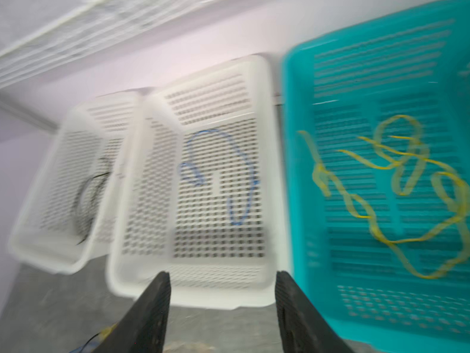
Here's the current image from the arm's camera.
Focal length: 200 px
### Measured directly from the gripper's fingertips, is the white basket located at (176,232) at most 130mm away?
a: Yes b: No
b

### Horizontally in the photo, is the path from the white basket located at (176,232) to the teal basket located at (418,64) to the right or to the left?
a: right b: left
a

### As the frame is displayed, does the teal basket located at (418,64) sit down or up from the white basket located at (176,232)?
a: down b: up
b

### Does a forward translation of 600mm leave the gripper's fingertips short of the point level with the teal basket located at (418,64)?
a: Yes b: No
b

